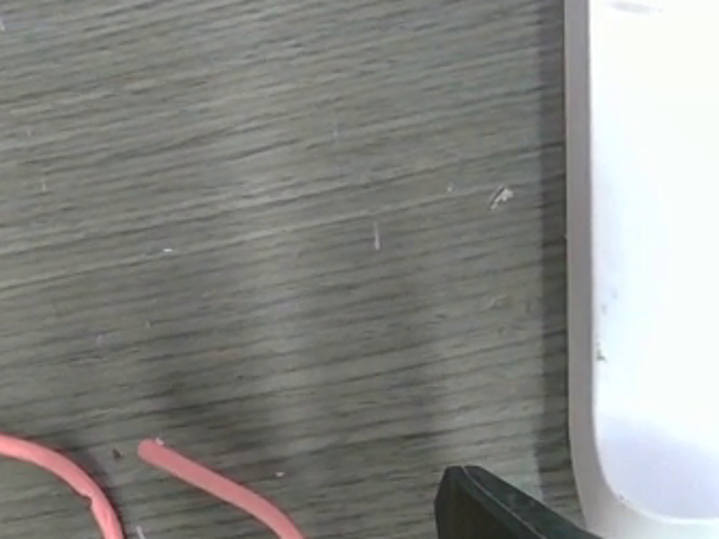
Prompt: closer to camera: the spot at (550, 357) or the spot at (705, 514)?
Response: Should be the spot at (705, 514).

Prompt: Measure the straight-line distance from the spot at (705, 514) to the spot at (5, 494). (in cm)
Response: 13.7 cm or so.

Prompt: What's the straight distance from the spot at (696, 39) over to the spot at (550, 357)? (in cm)
Response: approx 6.2 cm

Prompt: i need the depth for the spot at (666, 151)
(in cm)
Response: Maybe 17.7 cm.

Prompt: What is the true 3D distance from the spot at (707, 119) to the spot at (666, 151)? (in cm)
Response: Estimated: 0.9 cm.

Prompt: Depth estimate for the spot at (707, 119), please. (in cm)
Response: Around 17.7 cm.

Prompt: How much distance separates the camera from the spot at (5, 494)? (in cm)
Response: 18.9 cm or so.

